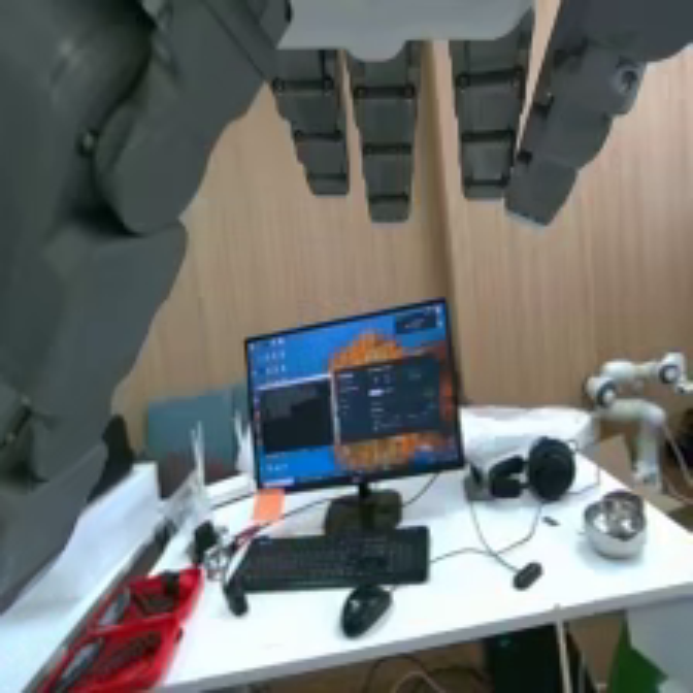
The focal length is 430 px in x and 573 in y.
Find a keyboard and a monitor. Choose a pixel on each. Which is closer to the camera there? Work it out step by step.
Keyboard: at (394, 558), depth ≈ 90.9 cm
Monitor: at (360, 400), depth ≈ 110.1 cm
Comparison: 90.9 < 110.1
Closer to the camera: keyboard
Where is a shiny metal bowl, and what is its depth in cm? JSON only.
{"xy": [614, 524], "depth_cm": 81.7}
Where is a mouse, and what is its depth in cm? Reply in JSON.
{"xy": [366, 604], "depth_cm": 76.8}
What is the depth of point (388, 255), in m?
2.784
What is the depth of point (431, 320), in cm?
107.8
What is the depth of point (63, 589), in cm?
100.3
